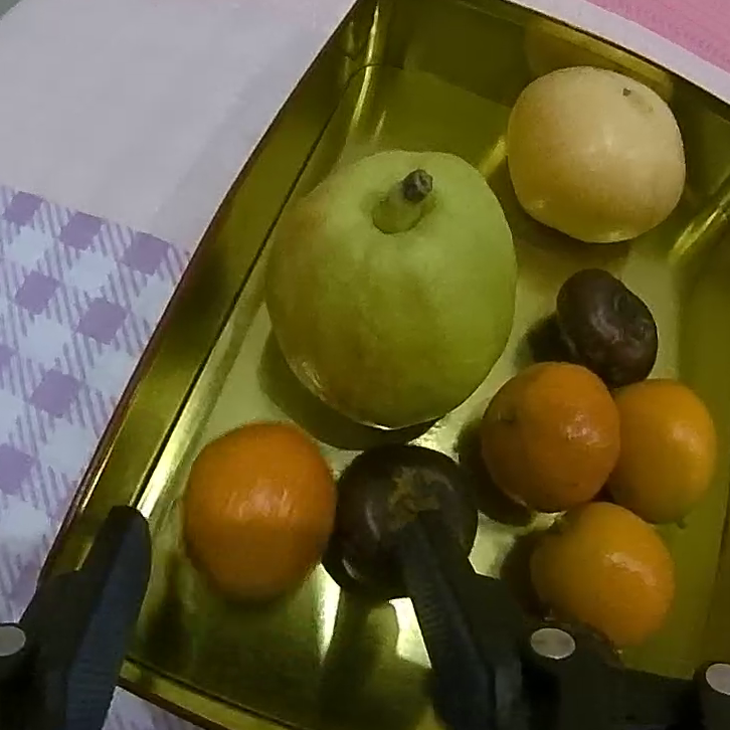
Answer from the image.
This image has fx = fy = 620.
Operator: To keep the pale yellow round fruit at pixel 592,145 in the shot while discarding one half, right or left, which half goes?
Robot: left
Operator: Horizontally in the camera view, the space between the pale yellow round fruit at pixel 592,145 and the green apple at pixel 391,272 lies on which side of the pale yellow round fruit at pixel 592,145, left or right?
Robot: left
